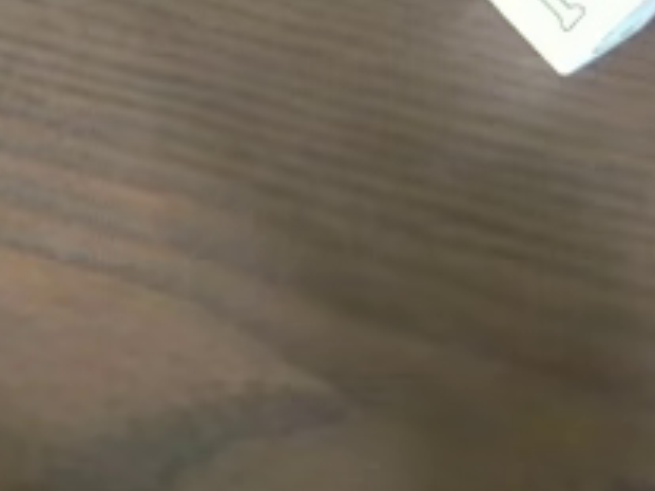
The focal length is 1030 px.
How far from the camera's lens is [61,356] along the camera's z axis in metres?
0.181

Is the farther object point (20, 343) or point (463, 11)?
point (463, 11)

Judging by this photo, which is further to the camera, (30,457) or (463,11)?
(463,11)

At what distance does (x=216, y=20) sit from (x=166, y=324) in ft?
0.236

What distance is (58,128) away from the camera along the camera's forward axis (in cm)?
20.0

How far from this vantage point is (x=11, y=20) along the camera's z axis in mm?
207

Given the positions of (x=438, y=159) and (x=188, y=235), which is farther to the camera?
(x=438, y=159)

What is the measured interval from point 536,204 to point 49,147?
0.102m

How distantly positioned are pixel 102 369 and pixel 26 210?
34 mm

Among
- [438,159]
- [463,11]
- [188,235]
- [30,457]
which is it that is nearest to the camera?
[30,457]

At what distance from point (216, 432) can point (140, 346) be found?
20 millimetres

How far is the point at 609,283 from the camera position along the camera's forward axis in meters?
0.227

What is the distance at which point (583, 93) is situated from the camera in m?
0.247

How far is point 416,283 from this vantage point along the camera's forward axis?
0.212 meters

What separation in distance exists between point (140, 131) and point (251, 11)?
0.041m

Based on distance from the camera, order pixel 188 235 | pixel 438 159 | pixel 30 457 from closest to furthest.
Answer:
pixel 30 457 → pixel 188 235 → pixel 438 159

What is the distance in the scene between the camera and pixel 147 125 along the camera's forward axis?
207mm

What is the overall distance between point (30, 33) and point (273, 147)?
0.056 metres

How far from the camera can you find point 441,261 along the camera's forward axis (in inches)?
8.51

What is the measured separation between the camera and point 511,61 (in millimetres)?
245

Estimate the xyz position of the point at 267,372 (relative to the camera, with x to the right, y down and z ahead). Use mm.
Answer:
(-12, 23, 194)

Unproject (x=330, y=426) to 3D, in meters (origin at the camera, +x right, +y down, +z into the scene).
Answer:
(0.000, 0.033, 0.194)

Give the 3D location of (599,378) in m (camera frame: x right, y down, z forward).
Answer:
(0.050, 0.026, 0.217)
